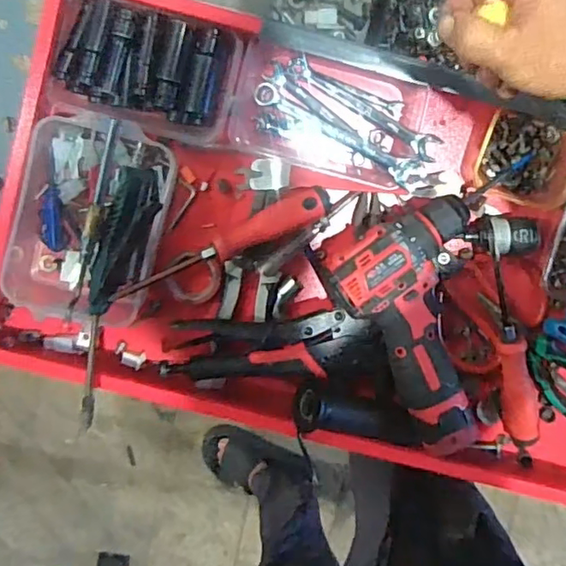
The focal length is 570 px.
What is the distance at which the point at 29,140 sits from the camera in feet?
1.612

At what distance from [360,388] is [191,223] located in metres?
0.230

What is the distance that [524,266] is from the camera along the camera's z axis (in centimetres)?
55.7

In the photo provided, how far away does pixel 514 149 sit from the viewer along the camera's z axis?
0.519 meters

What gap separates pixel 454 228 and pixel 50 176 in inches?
14.82

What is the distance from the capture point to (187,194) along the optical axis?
0.545 meters

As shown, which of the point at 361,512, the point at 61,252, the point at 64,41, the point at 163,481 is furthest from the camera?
the point at 163,481

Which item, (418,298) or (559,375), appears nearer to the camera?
(418,298)

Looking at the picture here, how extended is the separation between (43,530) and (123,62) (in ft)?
3.734

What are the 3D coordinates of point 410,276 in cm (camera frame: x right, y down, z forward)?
(11.3, -0.9, 50.1)

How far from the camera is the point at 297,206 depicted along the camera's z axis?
0.514 meters

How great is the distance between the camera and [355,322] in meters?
0.544

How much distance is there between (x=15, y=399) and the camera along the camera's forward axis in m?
1.238

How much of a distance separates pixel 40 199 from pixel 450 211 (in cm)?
38.1

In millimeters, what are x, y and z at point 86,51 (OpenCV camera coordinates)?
(-173, -206, 484)

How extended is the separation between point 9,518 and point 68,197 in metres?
0.993

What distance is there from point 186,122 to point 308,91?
119 mm

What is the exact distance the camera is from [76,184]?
0.546m

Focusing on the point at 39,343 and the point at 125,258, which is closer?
the point at 125,258

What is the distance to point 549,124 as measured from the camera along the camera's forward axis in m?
0.509

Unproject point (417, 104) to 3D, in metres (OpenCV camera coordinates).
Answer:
(0.129, -0.172, 0.521)

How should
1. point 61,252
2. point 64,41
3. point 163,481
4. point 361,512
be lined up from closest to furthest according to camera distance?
point 64,41
point 61,252
point 361,512
point 163,481

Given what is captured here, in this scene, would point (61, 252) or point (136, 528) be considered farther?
point (136, 528)
